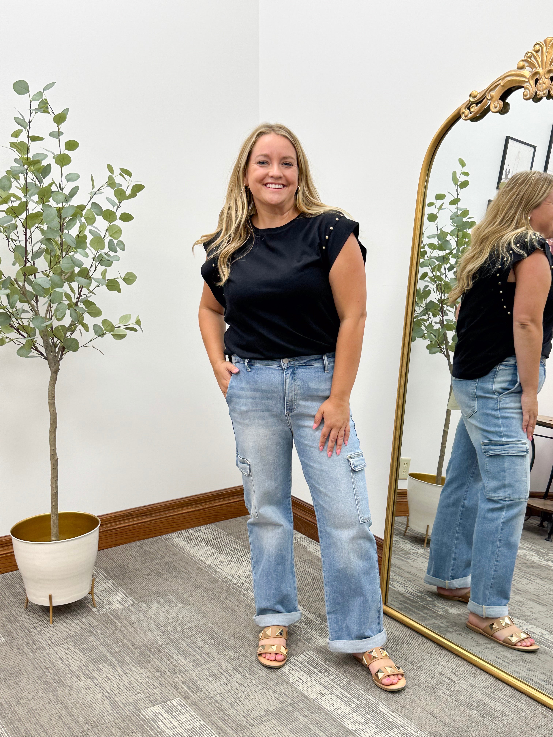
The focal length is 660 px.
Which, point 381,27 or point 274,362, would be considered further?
point 381,27

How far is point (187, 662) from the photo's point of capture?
71.6 inches

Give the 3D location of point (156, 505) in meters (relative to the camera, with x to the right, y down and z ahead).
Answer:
(-0.49, 0.56, 2.69)

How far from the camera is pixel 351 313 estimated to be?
169 centimetres

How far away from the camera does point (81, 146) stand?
7.68 feet

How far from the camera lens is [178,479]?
109 inches

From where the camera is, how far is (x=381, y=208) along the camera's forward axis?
2.23 metres

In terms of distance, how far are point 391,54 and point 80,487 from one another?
187cm

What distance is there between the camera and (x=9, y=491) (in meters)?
2.33

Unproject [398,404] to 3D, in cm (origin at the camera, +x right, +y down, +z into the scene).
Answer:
(37, 11, 203)

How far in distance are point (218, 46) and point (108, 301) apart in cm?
112

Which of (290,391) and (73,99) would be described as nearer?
(290,391)

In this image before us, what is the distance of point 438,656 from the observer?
1860mm

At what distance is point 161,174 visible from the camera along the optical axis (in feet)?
8.32

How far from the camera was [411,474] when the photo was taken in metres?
2.01

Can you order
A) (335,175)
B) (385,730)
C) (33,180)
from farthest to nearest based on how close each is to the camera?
(335,175) → (33,180) → (385,730)

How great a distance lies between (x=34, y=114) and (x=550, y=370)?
1.76 metres

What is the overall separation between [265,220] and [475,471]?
2.90 feet

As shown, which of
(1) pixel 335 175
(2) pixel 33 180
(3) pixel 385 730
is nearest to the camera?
(3) pixel 385 730

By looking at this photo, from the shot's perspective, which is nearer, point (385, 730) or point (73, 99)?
point (385, 730)

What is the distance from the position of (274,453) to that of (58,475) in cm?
98

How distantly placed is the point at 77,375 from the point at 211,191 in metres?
0.91

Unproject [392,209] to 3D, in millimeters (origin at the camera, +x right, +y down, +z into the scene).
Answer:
(385, -525, 2189)
